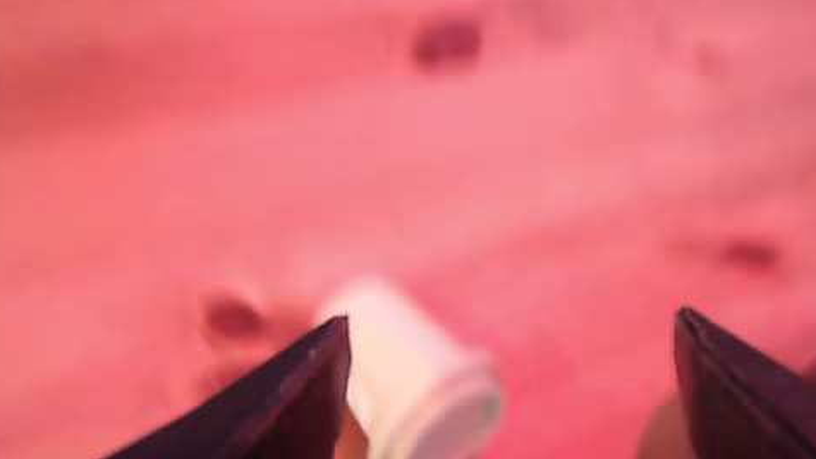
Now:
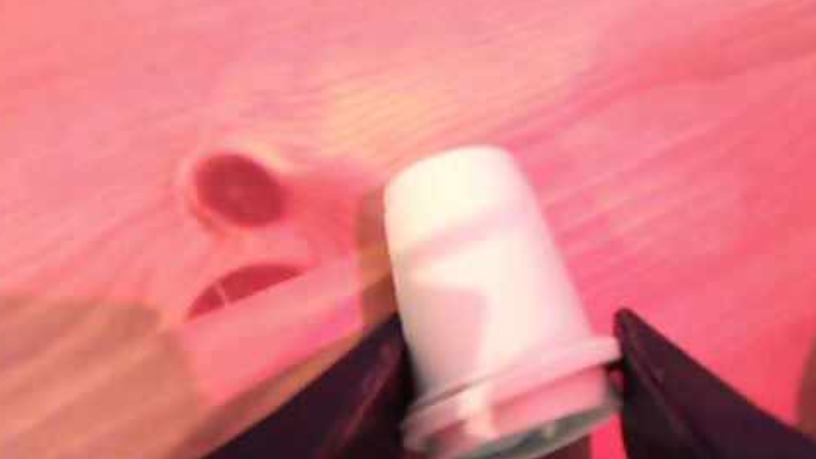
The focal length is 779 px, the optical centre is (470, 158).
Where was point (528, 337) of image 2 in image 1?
[409, 368]
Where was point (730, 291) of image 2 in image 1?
[582, 390]
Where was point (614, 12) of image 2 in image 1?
[495, 208]
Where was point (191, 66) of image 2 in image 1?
[204, 241]
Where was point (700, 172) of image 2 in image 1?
[558, 310]
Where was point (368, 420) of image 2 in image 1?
on the gripper
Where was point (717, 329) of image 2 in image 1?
[572, 416]
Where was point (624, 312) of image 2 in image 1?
on the gripper
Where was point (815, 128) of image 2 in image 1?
[643, 282]
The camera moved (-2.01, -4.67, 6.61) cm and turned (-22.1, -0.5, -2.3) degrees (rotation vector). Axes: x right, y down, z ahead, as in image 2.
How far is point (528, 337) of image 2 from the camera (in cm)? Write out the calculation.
Same point in image 1: (409, 368)
Lens distortion: small
Corrected for the turn = (409, 368) rotated by (22.1, 0.5, 2.3) degrees = (415, 60)
Shift in y = 60 - 337 = -277 px
Pixels from centre = 60 - 158 = -98 px
Depth = (focal length · move down - pixels from centre · move ahead) / shift = (779 · (-4.67) - (-98) · 6.61) / (-277) = (-3637.93 - (-647.78)) / (-277) = -2990.15 / (-277) = 10.8 cm
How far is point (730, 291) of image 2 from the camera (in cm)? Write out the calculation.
Same point in image 1: (582, 390)
Lens distortion: small
Corrected for the turn = (582, 390) rotated by (22.1, 0.5, 2.3) degrees = (582, 87)
Shift in y = 87 - 291 = -204 px
Pixels from centre = 87 - 158 = -71 px
Depth = (focal length · move down - pixels from centre · move ahead) / shift = (779 · (-4.67) - (-71) · 6.61) / (-204) = (-3637.93 - (-469.31)) / (-204) = -3168.62 / (-204) = 15.5 cm
